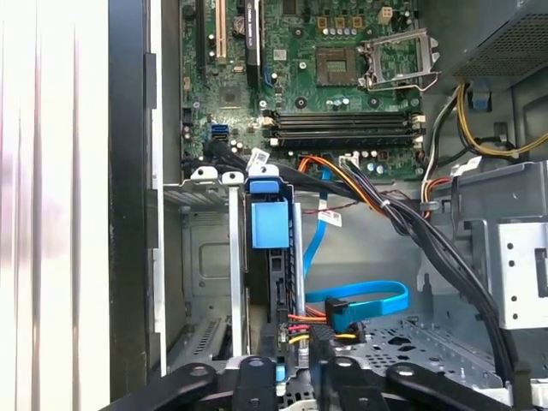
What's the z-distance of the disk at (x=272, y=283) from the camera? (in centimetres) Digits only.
19.8
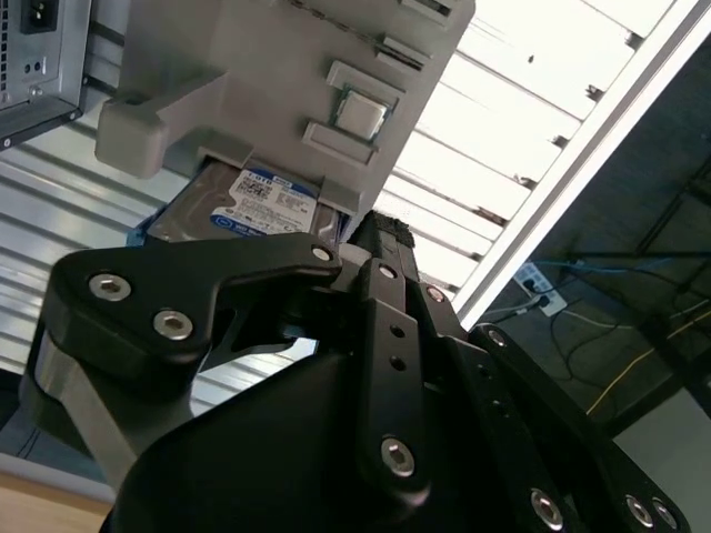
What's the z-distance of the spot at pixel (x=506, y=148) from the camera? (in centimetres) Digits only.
35.1
